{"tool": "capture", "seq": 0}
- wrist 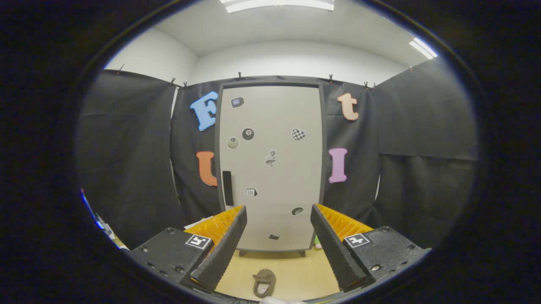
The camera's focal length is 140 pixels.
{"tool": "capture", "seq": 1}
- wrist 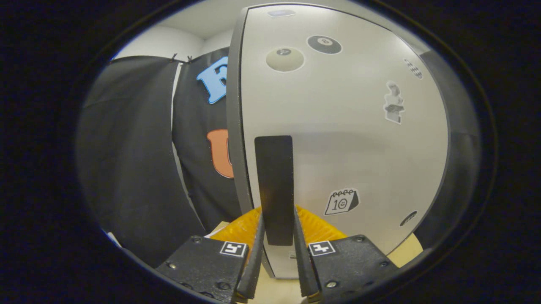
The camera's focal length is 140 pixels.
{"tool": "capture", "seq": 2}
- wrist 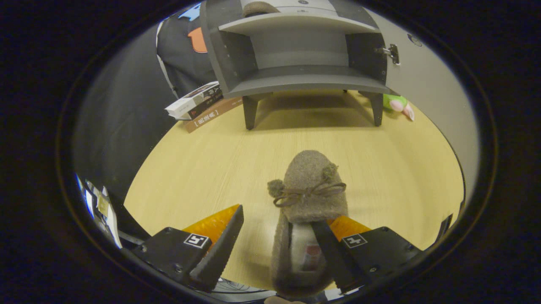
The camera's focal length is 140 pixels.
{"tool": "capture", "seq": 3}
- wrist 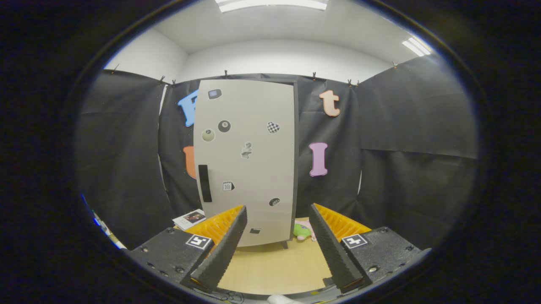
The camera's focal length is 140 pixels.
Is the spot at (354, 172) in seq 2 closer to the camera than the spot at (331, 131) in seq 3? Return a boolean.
True
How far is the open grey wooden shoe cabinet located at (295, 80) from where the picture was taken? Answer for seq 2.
23.8 cm.
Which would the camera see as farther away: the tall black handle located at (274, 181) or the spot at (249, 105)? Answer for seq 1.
The spot at (249, 105).
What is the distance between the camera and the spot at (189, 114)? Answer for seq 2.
38.2 cm.
